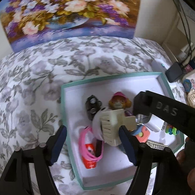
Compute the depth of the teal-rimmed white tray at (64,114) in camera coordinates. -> approximately 0.171 meters
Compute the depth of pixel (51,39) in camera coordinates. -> approximately 0.300 meters
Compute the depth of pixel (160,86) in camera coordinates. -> approximately 0.243 meters
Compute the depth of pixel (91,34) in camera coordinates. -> approximately 0.316 meters
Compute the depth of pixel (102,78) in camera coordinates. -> approximately 0.208 meters
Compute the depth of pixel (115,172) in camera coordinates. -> approximately 0.148 meters
